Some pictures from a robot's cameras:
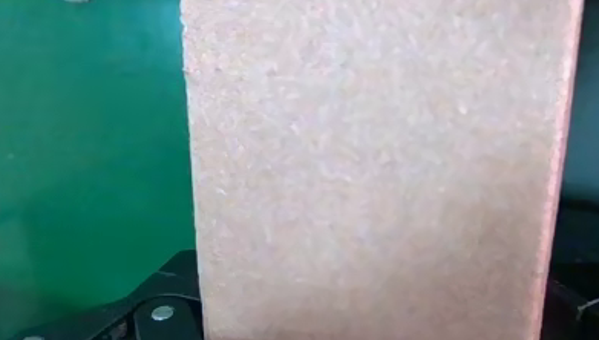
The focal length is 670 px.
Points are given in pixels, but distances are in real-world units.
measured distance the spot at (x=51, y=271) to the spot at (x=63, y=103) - 0.46 m
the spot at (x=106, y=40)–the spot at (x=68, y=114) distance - 0.21 m
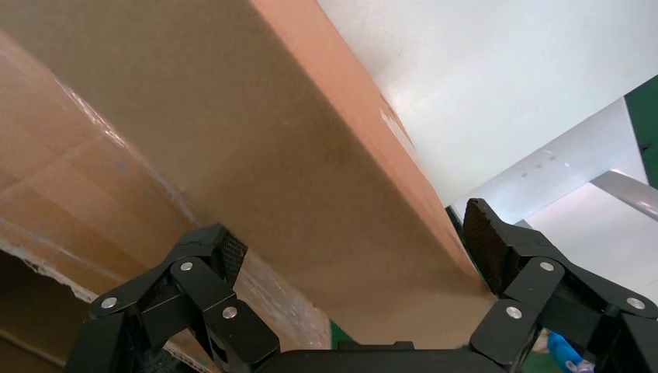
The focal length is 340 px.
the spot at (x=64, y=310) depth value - 0.40 m
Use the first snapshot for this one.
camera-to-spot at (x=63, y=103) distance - 1.39 m
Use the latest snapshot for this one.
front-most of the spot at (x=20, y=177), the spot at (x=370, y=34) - the spot at (x=20, y=177)
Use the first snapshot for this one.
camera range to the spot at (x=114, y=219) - 1.46 m
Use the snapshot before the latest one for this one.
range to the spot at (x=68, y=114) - 1.40 m
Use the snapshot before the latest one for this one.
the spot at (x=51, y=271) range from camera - 1.62 m
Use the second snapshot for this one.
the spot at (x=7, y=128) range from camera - 0.17 m
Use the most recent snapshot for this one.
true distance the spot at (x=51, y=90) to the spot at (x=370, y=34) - 0.25 m
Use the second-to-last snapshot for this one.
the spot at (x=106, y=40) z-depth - 1.29 m
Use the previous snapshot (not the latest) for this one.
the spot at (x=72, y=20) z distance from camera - 1.31 m
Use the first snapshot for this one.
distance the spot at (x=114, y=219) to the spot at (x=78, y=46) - 0.38 m
